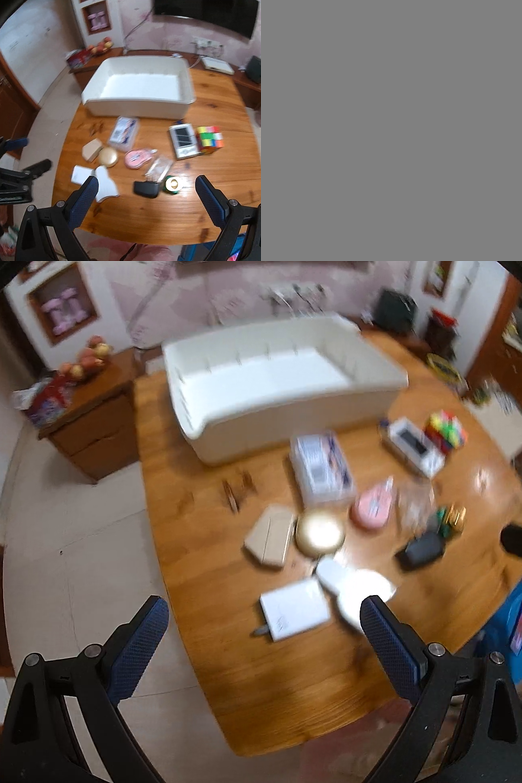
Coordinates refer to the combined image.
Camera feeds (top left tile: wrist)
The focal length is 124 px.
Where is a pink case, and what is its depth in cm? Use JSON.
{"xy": [138, 158], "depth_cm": 28.8}
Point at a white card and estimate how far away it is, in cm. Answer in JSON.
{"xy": [81, 174], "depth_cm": 26.3}
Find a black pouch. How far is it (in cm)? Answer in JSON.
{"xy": [146, 189], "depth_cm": 25.1}
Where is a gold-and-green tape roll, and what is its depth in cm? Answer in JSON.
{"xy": [172, 184], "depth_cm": 24.7}
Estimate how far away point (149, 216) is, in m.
0.24
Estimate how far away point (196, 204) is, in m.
0.25
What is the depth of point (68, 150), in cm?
32.4
